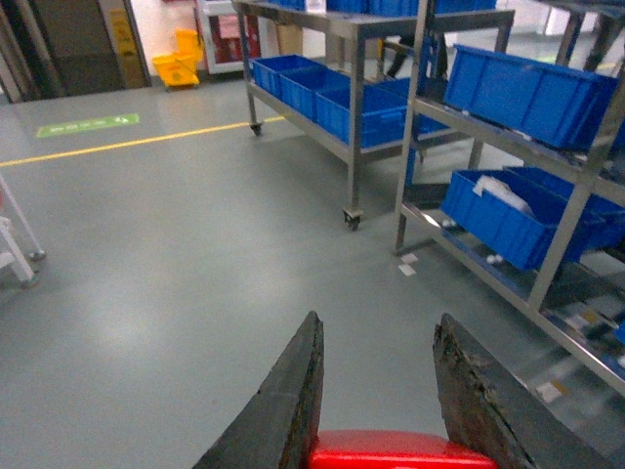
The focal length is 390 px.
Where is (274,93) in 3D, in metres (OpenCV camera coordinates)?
(-0.265, -0.917, 2.390)

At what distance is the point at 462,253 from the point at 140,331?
1152 millimetres

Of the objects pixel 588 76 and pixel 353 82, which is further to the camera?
pixel 353 82

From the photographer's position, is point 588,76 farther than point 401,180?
No

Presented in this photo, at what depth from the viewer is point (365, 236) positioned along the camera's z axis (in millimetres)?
1835

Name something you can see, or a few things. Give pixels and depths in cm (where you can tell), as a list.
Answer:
- silvery steel shelf (565, 230): 93.3 cm
- small glossy red plastic block (399, 451)

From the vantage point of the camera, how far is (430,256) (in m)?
1.705

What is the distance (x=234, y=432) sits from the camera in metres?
0.065

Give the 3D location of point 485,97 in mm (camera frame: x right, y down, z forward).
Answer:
(489, -426, 1135)

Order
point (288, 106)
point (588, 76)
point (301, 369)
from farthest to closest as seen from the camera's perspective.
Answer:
1. point (288, 106)
2. point (588, 76)
3. point (301, 369)

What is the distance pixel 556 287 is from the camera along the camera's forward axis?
1.083 metres

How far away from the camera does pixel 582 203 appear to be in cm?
88.2

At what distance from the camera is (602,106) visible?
3.039 feet

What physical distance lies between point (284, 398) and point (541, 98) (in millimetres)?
1148

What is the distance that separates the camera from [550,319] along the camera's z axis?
3.467 feet

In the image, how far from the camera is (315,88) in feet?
7.959

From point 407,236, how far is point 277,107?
3.756 ft

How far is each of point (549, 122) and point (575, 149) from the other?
97 mm
